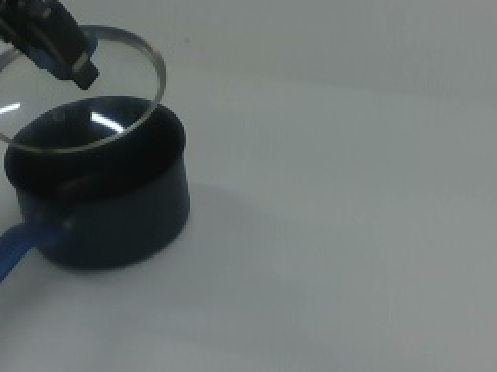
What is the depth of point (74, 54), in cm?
100.5
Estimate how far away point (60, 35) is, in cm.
98.4
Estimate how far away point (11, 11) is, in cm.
98.7
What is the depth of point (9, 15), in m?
1.00
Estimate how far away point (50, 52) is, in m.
1.02
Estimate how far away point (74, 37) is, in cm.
100.7
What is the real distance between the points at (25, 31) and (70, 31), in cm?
4.5
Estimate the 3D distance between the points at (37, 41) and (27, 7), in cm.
4.0
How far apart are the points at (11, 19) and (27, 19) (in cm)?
2.0
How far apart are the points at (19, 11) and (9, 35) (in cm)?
8.0
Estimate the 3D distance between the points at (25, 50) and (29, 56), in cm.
0.7
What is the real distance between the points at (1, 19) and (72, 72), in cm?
7.9
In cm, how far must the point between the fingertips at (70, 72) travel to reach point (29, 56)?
3.9
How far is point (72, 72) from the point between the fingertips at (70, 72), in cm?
4.2
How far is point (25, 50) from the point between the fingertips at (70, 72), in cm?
4.4
